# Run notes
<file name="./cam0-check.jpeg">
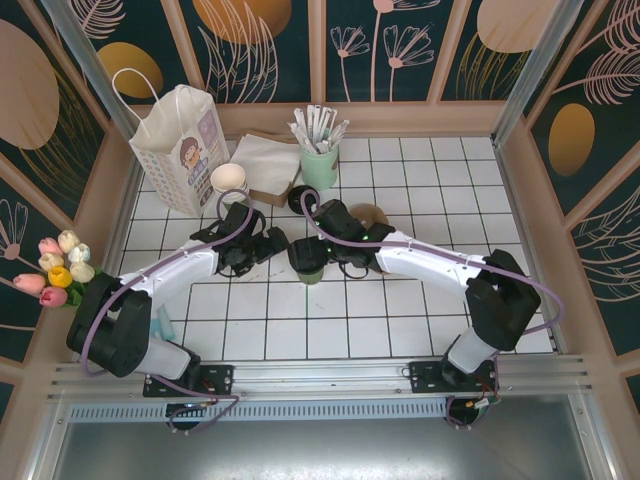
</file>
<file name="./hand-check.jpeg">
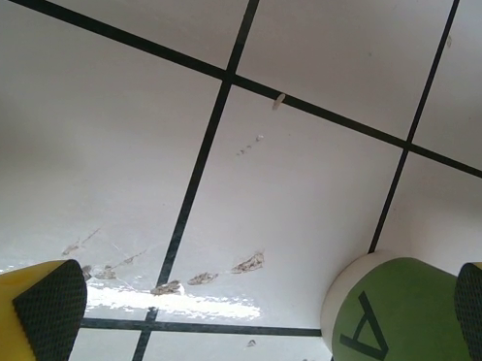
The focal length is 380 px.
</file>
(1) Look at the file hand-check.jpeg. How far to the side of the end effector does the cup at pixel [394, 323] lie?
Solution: Approximately 48 millimetres right.
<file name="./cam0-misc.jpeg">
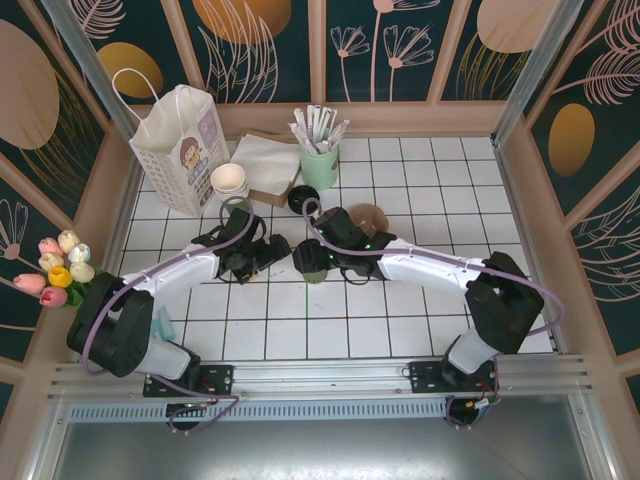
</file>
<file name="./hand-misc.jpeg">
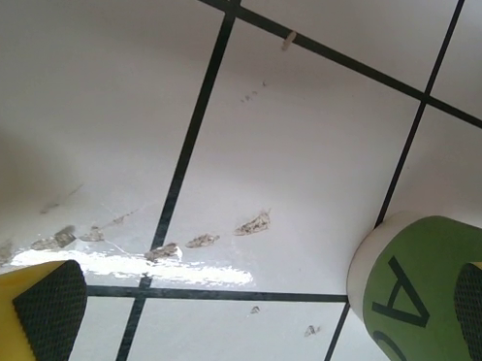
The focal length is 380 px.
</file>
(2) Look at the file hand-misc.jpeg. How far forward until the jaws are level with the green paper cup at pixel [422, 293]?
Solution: That'd be 28 millimetres.
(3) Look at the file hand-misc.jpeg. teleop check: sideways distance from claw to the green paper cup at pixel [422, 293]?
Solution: 54 millimetres right.
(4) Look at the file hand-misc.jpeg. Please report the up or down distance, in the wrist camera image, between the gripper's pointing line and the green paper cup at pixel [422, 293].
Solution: Estimate: 36 millimetres down.
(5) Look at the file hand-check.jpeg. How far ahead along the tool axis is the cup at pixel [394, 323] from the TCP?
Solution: 32 millimetres along the approach axis.
